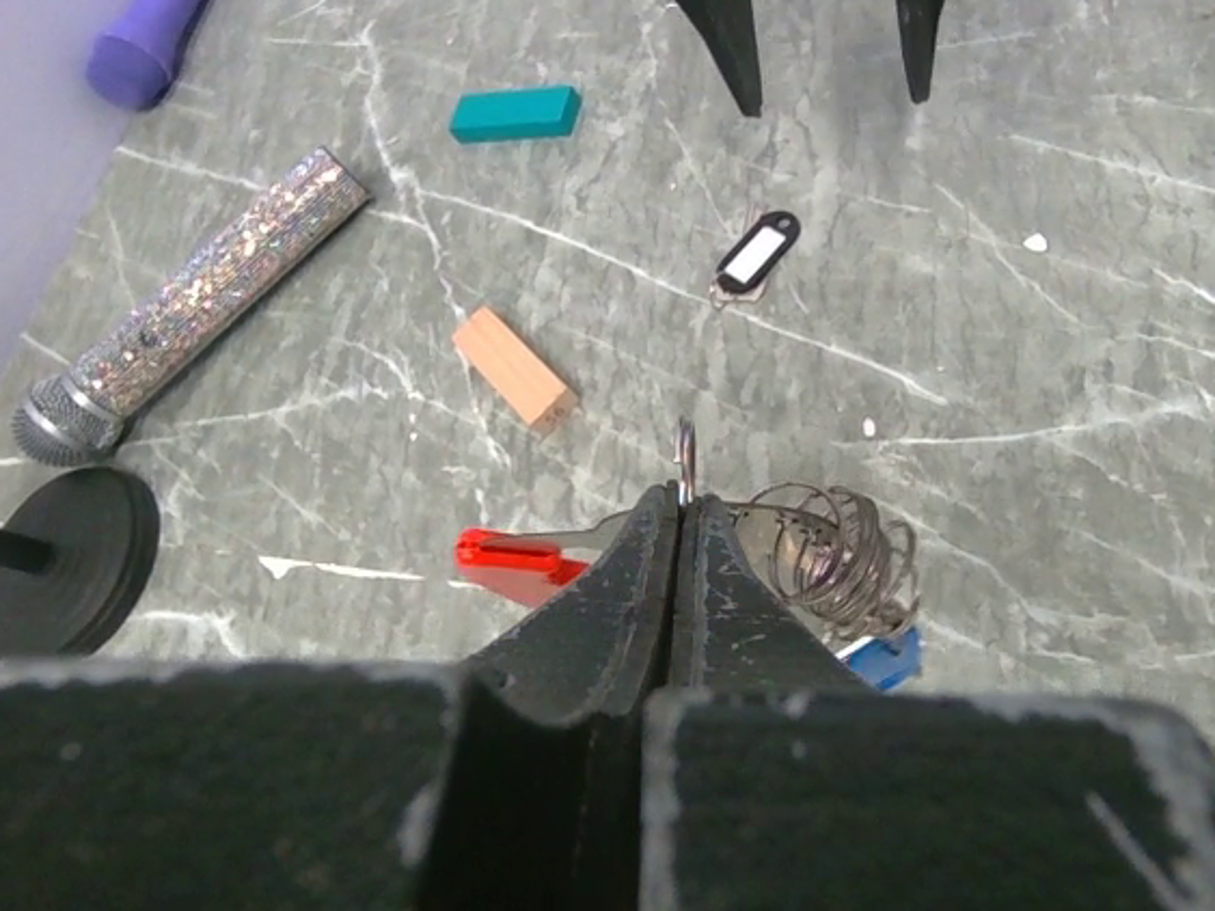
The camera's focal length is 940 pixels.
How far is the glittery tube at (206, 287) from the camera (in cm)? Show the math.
Real size ≈ 22.7 cm
Edges: (34, 456), (335, 163)
Size in pixels = √((335 - 34)² + (456 - 163)²) = 420 px
Distance from the camera = focal length × real size / size in pixels = 940 × 22.7 / 420 = 50.8 cm
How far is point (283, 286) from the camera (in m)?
0.54
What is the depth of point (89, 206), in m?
0.64
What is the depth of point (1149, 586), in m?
0.33
